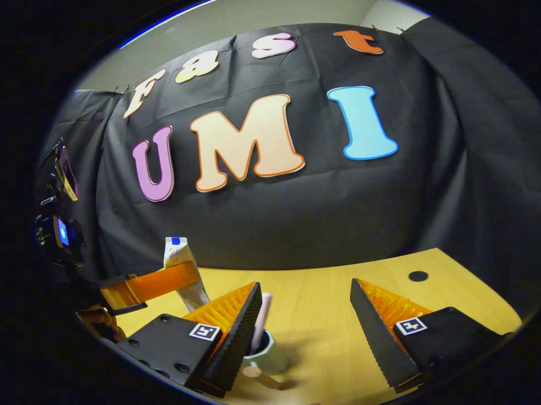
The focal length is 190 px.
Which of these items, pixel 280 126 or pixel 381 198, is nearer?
pixel 381 198

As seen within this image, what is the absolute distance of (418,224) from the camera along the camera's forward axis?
418 mm

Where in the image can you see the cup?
[270, 351]

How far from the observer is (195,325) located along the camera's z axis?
6.9 centimetres

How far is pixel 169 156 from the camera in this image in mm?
595

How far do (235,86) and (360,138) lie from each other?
509mm

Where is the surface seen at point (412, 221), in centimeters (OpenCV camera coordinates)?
(42.7, 6.4, 42.2)

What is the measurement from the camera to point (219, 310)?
96mm

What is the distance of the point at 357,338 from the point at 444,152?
64.3cm

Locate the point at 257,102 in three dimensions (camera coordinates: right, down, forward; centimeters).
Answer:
(-6.0, -38.7, 53.1)

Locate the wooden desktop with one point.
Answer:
[327,315]

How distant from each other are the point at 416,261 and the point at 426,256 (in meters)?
0.041

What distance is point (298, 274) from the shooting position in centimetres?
48.9

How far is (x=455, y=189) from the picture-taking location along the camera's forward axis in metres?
0.355

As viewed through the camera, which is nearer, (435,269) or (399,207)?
(435,269)

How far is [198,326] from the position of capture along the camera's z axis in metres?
0.069

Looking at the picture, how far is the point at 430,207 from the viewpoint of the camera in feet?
1.315

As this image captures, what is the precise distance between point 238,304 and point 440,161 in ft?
2.167

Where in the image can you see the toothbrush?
(260, 321)

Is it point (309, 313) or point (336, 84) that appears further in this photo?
point (336, 84)
